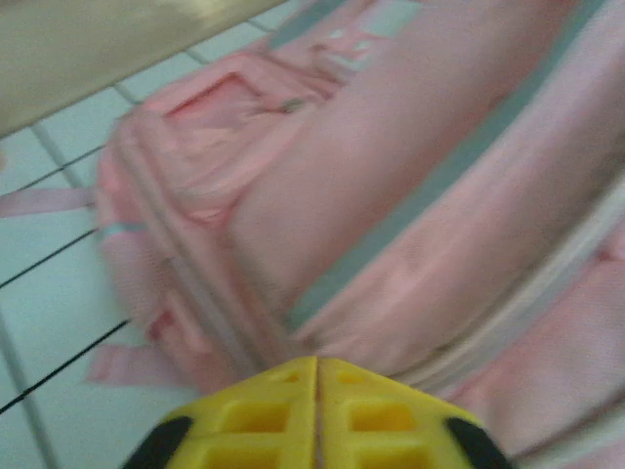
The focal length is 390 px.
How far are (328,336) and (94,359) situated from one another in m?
0.21

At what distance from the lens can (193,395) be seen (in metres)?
0.24

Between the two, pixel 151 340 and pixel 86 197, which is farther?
pixel 86 197

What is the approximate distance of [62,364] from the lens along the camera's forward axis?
26.2 cm

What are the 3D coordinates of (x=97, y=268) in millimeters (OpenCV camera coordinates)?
(-171, 25, 307)

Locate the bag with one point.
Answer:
(391, 195)

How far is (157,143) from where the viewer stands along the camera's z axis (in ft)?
0.93

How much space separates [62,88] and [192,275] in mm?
386

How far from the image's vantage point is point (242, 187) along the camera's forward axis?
220mm

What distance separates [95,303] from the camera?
0.944 feet

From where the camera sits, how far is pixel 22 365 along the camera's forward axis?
10.37 inches

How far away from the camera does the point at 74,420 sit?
240 millimetres

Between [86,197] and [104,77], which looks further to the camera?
[104,77]

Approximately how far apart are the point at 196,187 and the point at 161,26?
37.6cm

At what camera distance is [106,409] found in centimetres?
24.2

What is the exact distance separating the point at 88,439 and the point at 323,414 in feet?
0.77

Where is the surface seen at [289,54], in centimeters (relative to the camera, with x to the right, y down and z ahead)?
(-1.6, -14.2, 30.0)

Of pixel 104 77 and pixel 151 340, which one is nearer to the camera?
pixel 151 340
